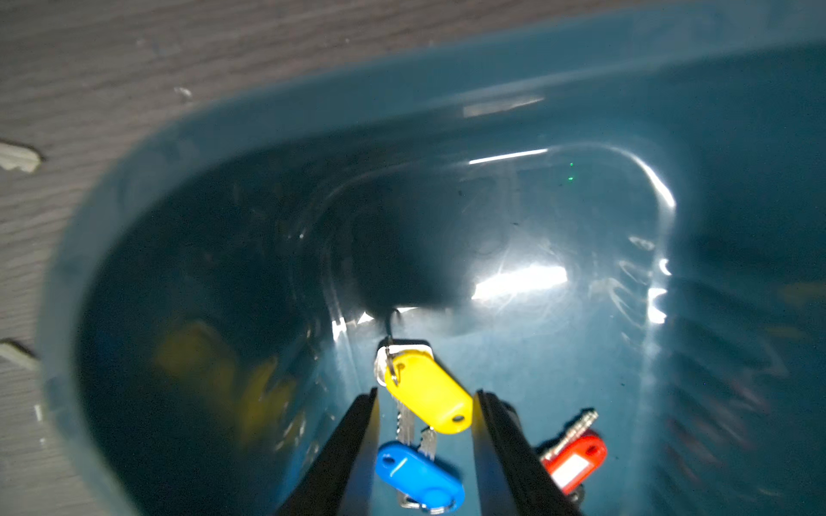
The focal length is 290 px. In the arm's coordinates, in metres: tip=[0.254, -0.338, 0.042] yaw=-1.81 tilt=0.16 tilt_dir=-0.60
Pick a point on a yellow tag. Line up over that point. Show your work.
Yellow tag: at (429, 391)
Spot straight below the gripper: (416, 369)
Error right in the picture ≈ 0.006 m
Error up in the picture ≈ -0.010 m
Picture right, in the arm's axes = (cos(yaw), sin(yaw)) = (cos(-1.81), sin(-1.81)) = (-0.237, -0.972)
Picture up, in the arm's axes = (-sin(yaw), cos(yaw)) = (0.972, -0.237)
Move = error right · picture right + error up · picture up = 0.006 · (-0.237, -0.972) + (-0.010) · (0.972, -0.237) = (-0.011, -0.003) m
New position = tip + move = (0.254, -0.338) + (-0.011, -0.003) = (0.243, -0.341) m
Length of the move = √((-0.011)² + (-0.003)²) = 0.011 m
Lined up already (within 0.02 m)? 0.011 < 0.02, so yes
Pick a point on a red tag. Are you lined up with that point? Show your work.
Red tag: at (573, 459)
Spot straight below the gripper: (416, 369)
Error right in the picture ≈ 0.072 m
Error up in the picture ≈ -0.052 m
Picture right, in the arm's axes = (cos(yaw), sin(yaw)) = (cos(-1.81), sin(-1.81)) = (-0.237, -0.972)
Picture up, in the arm's axes = (-sin(yaw), cos(yaw)) = (0.972, -0.237)
Move = error right · picture right + error up · picture up = 0.072 · (-0.237, -0.972) + (-0.052) · (0.972, -0.237) = (-0.068, -0.058) m
New position = tip + move = (0.254, -0.338) + (-0.068, -0.058) = (0.186, -0.396) m
Length of the move = √((-0.068)² + (-0.058)²) = 0.089 m
Lined up (within 0.02 m)? 0.089 ≥ 0.02, so no
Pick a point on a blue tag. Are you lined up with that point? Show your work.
Blue tag: at (417, 471)
Spot straight below the gripper: (416, 369)
Error right in the picture ≈ 0.000 m
Error up in the picture ≈ -0.057 m
Picture right, in the arm's axes = (cos(yaw), sin(yaw)) = (cos(-1.81), sin(-1.81)) = (-0.237, -0.972)
Picture up, in the arm's axes = (-sin(yaw), cos(yaw)) = (0.972, -0.237)
Move = error right · picture right + error up · picture up = 0.000 · (-0.237, -0.972) + (-0.057) · (0.972, -0.237) = (-0.055, 0.014) m
New position = tip + move = (0.254, -0.338) + (-0.055, 0.014) = (0.199, -0.324) m
Length of the move = √((-0.055)² + 0.014²) = 0.057 m
Lined up (within 0.02 m)? 0.057 ≥ 0.02, so no
